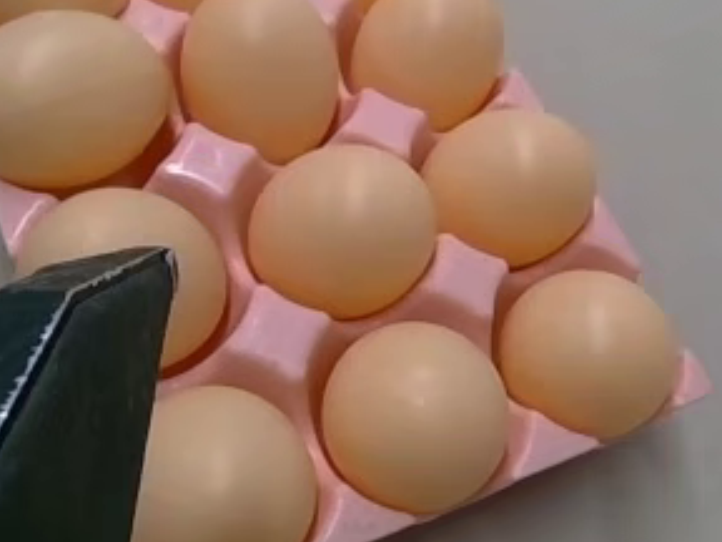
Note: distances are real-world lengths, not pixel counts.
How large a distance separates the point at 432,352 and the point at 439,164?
5.7 cm

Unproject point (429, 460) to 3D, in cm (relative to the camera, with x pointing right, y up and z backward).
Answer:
(1.4, -3.7, -19.7)

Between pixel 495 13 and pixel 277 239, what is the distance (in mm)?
94

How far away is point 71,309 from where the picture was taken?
0.246 ft

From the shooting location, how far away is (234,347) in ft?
0.685

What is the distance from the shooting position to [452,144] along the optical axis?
0.799ft

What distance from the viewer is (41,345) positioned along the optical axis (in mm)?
70

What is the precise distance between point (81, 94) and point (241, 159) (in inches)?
1.51

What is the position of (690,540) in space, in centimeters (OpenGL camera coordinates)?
(7.7, -6.3, -22.9)

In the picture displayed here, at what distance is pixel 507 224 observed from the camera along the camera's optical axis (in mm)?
235

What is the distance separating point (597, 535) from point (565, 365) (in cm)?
4.4

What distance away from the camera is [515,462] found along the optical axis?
20.9 centimetres

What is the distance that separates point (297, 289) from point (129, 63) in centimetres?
6.6

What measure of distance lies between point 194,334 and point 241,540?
0.149 ft

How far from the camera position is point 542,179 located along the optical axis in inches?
9.22

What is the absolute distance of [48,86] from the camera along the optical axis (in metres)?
0.218

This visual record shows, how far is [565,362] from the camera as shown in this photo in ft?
0.705

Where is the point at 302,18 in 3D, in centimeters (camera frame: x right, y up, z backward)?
(-1.5, 6.3, -24.7)
